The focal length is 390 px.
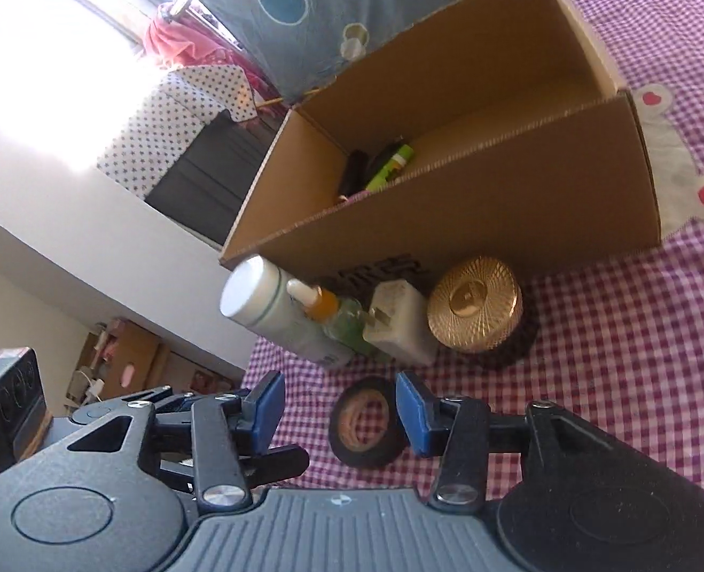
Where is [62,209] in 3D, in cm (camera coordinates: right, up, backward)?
(-70.7, 18.9, -77.6)

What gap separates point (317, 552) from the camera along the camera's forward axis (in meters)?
0.043

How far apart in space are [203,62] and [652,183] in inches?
75.47

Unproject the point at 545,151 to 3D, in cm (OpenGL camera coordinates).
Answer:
(8.3, 5.7, -15.0)

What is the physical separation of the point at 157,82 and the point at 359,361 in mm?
1225

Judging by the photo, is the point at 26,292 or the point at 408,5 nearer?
the point at 26,292

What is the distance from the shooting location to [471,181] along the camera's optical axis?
0.580ft

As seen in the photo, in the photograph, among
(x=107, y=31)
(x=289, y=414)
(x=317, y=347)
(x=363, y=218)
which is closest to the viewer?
(x=363, y=218)

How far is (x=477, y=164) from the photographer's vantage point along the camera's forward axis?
0.548ft

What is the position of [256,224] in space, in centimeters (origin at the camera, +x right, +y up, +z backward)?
(-8.3, 5.4, -33.9)

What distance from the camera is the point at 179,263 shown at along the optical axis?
3.317 ft

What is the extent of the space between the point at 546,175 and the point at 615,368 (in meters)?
0.104

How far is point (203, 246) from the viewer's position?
1.078m

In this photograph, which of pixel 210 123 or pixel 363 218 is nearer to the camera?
pixel 363 218

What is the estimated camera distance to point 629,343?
17.1 cm

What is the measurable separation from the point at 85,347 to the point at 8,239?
620 mm

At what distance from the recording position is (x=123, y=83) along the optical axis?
1.511 metres

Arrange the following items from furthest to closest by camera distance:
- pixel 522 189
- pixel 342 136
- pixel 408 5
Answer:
pixel 408 5 → pixel 342 136 → pixel 522 189

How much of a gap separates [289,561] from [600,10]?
1.631ft

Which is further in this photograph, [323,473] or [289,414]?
[289,414]

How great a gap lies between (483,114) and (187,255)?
90.1cm

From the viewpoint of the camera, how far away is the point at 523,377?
0.681ft

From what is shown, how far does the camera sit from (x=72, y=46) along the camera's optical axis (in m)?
1.340
